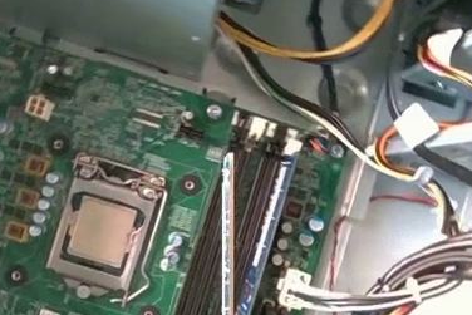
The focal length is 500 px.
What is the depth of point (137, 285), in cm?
27.1
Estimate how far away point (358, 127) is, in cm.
29.4
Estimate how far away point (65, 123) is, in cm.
27.4
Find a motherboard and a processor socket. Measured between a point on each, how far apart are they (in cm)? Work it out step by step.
Motherboard: at (38, 264), depth ~ 27.1 cm
Processor socket: at (109, 217), depth ~ 26.8 cm
Gap across the image ~ 4.7 cm
Depth gap = 27.1 - 26.8 = 0.3 cm
Distance = sqrt(gap across the image**2 + depth gap**2) = sqrt(4.7**2 + 0.3**2) = 4.7 cm
